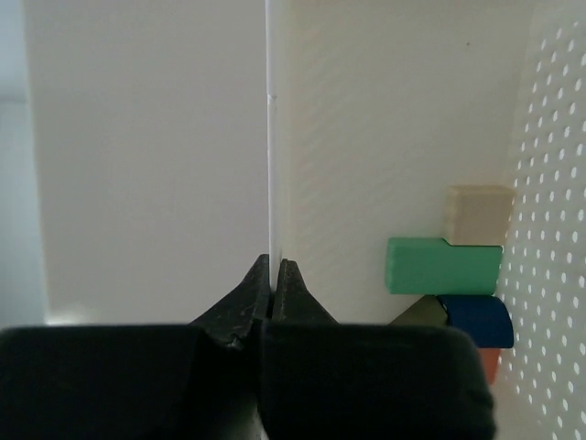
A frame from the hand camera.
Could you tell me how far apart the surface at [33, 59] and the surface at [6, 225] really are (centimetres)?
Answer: 70.3 cm.
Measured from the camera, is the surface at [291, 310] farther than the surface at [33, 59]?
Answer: No.
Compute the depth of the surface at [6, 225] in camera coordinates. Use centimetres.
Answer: 96.7 cm.
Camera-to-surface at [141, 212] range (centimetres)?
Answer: 50.1 cm.
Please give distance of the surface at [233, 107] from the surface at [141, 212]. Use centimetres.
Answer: 19.3 cm.
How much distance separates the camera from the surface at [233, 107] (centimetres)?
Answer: 48.5 cm.
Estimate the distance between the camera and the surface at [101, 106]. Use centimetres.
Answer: 47.6 cm.
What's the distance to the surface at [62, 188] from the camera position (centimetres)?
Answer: 49.2 cm.
